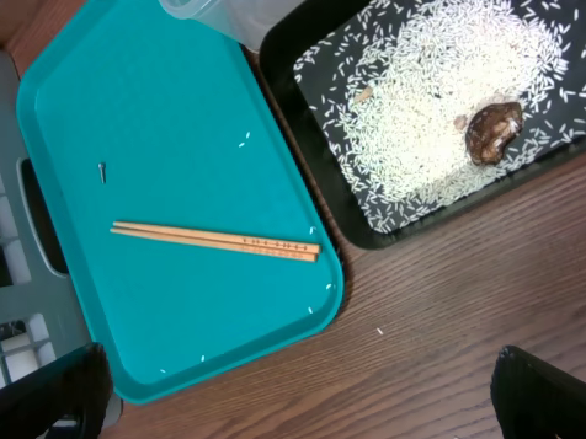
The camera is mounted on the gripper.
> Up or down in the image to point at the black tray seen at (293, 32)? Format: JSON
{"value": "up"}
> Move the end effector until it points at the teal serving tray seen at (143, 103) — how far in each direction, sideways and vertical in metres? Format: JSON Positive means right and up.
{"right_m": -0.165, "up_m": 0.009}
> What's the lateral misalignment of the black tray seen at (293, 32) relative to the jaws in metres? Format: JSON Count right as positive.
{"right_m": -0.006}
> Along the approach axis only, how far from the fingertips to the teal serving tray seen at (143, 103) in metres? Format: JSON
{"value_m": 0.355}
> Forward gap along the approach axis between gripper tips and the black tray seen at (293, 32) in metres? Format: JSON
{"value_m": 0.272}
